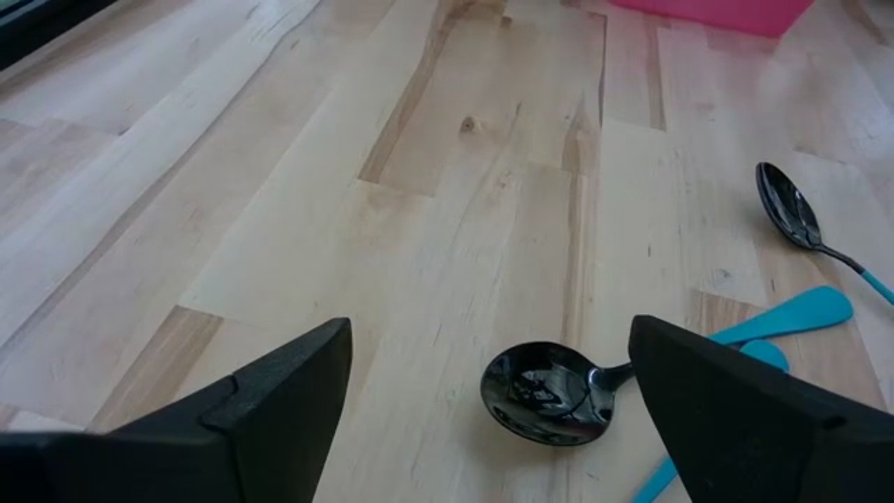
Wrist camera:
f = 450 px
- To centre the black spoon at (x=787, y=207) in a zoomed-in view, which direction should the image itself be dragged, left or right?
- left
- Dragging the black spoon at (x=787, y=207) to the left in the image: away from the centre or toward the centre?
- toward the centre
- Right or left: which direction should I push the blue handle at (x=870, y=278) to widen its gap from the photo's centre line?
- right
